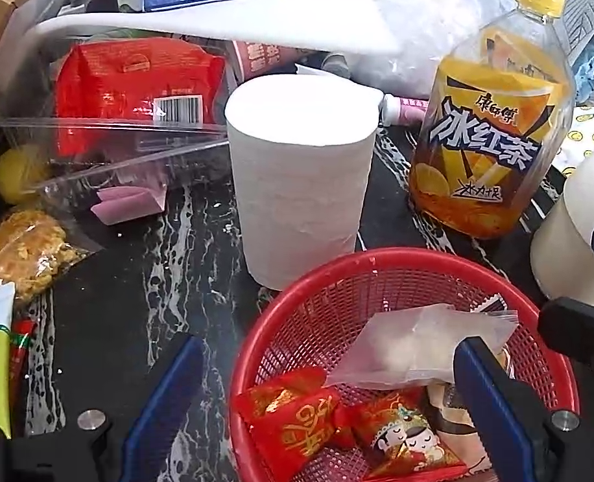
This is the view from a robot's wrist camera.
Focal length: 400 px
Is the pale bun @ x=417, y=346 less than 30 cm from the camera?
A. Yes
B. No
A
Going by depth from the camera, is the iced tea bottle @ x=495, y=133 the nearer one relative to pixel x=419, y=446?
A. No
B. Yes
A
Give the 3D distance separating the iced tea bottle @ x=495, y=133 and the pale bun @ x=417, y=346.
A. 14.4 cm
B. 9.3 cm
A
Compute the depth of pixel x=576, y=365 in camera coordinates.
A. 22.9 cm
B. 41.5 cm
A
How much distance separates the camera from the paper roll @ x=301, y=172?
A. 34.4 cm
B. 9.5 cm
C. 18.1 cm
C
Say how much deeper pixel x=558, y=179 sits than pixel x=351, y=412.
A. 20.1 cm
B. 13.7 cm
B
Looking at this photo, is pixel x=222, y=191 or pixel x=479, y=54 farther from where the picture was taken?
A. pixel x=222, y=191
B. pixel x=479, y=54
A
Tell me how far into the scene pixel x=252, y=204 sits, measured from the camera.
A. 50.2 cm
B. 21.0 cm
C. 32.5 cm
D. 77.7 cm
B
